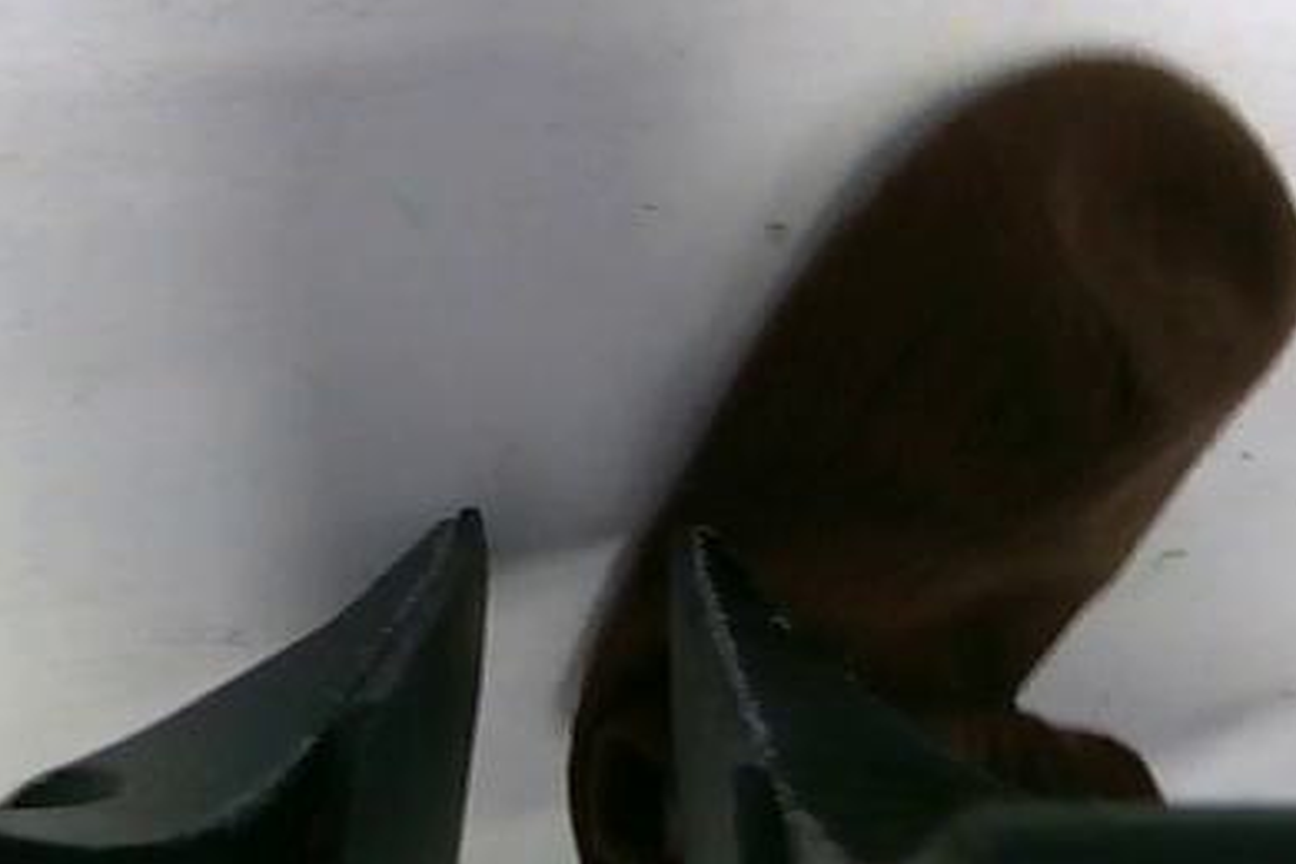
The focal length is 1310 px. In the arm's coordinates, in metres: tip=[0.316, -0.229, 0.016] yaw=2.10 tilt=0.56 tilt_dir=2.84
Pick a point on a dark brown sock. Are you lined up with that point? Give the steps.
Dark brown sock: at (998, 370)
Spot straight below the gripper: (550, 516)
Gap right in the image ≈ 0.056 m
Gap up in the image ≈ 0.012 m
Image right, in the arm's axes = (cos(yaw), sin(yaw)) = (cos(2.10), sin(2.10)) = (-0.505, 0.863)
Image up, in the arm's axes = (-sin(yaw), cos(yaw)) = (-0.863, -0.505)
Move = gap right * image right + gap up * image up = 0.056 * (-0.505, 0.863) + 0.012 * (-0.863, -0.505) = (-0.039, 0.042) m
New position = tip + move = (0.316, -0.229) + (-0.039, 0.042) = (0.277, -0.187) m
Distance to move = sqrt((-0.039)^2 + 0.042^2) = 0.057 m
Lined up (within 0.02 m)? 0.057 >= 0.02, so no
